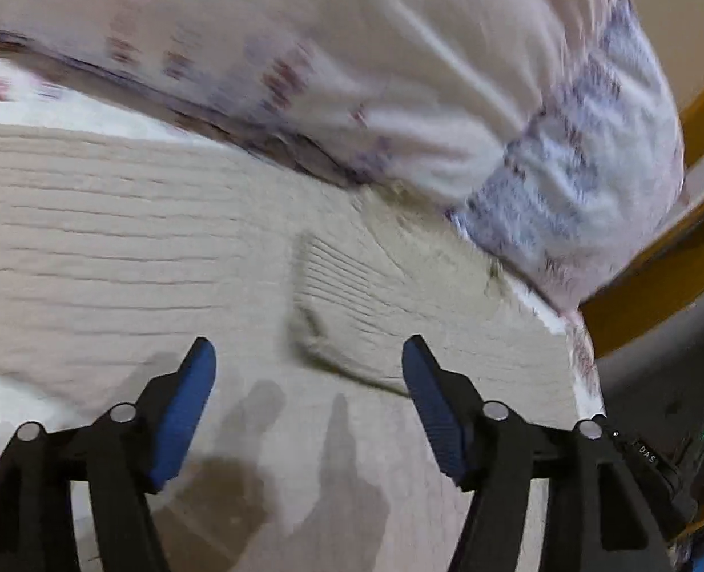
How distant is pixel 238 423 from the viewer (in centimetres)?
13.3

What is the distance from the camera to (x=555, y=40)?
8.38 inches

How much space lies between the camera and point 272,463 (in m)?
0.134

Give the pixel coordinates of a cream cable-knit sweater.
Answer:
[95, 249]

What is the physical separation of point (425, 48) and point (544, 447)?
0.708 feet

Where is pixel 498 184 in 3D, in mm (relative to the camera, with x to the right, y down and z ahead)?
(168, -110, 360)

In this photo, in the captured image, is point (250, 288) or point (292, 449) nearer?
point (292, 449)

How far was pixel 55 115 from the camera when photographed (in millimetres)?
131

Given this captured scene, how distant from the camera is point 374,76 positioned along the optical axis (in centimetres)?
19.3

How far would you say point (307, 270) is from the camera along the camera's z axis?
20.1cm

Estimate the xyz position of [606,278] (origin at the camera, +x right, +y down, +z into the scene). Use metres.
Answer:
(0.441, -0.003, 0.489)

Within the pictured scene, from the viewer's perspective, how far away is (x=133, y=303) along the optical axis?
125 mm

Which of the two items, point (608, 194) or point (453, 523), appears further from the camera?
point (608, 194)

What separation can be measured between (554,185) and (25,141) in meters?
0.472

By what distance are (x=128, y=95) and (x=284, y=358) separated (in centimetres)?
20.0

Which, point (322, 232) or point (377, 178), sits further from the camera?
point (377, 178)

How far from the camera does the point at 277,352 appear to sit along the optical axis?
0.535 ft

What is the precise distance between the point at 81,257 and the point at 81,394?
5.8cm
